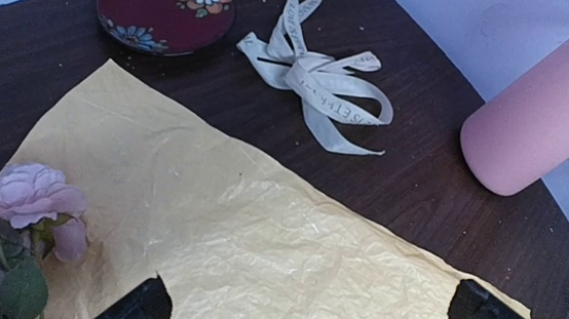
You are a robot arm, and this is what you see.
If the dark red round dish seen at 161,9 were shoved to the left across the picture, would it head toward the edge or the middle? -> the edge
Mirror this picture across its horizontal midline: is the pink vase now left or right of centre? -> right
